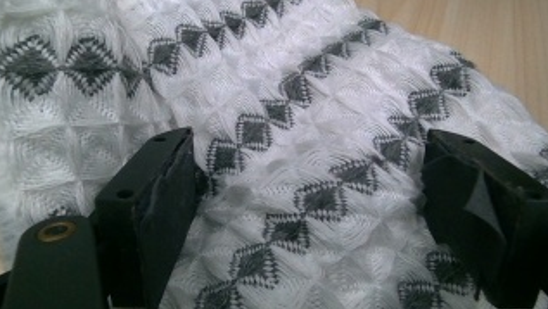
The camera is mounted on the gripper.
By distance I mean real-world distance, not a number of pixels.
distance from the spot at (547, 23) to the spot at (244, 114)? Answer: 0.134 m
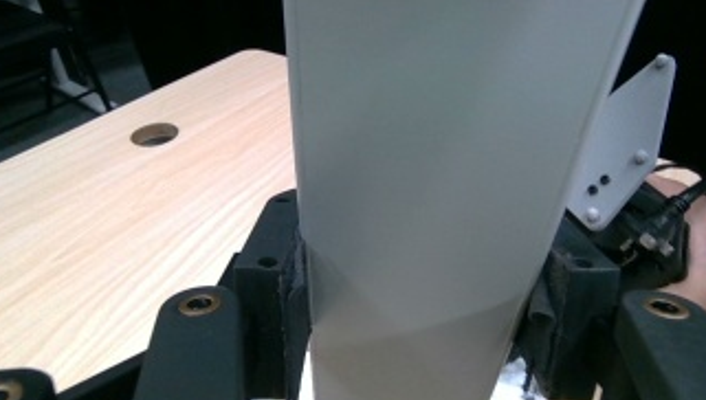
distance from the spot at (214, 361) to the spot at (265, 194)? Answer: 0.383 m
